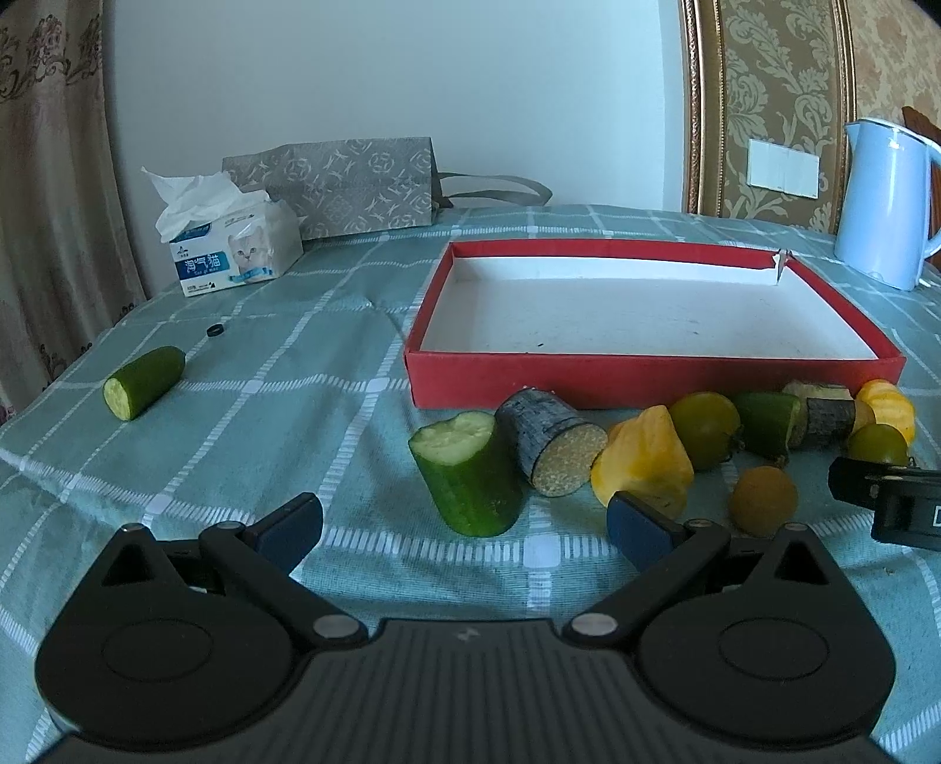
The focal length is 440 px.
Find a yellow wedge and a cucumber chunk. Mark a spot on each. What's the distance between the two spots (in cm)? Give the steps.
Yellow wedge: pixel (644, 465), depth ≈ 15.1 cm
Cucumber chunk: pixel (471, 476), depth ≈ 14.7 cm
Offset across the image ≈ 6.4 cm
Depth offset = 15.1 - 14.7 = 0.4 cm
Distance = √(offset across the image² + depth offset²) = √(6.4² + 0.4²) = 6.4 cm
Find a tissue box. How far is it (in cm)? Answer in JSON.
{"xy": [233, 253], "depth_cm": 40.5}
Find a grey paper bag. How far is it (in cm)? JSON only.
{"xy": [336, 186], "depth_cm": 49.6}
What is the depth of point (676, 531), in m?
0.096
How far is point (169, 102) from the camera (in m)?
0.654
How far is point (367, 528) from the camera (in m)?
0.165
